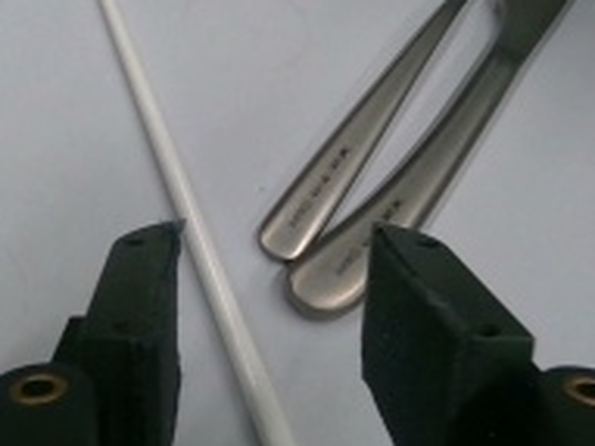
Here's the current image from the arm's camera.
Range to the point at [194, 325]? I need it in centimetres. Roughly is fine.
15 cm
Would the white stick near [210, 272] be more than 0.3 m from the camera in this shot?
nope
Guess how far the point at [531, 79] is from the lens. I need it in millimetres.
221 mm
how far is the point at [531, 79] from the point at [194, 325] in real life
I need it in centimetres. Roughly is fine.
13 cm
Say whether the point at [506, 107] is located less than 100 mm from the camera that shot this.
nope
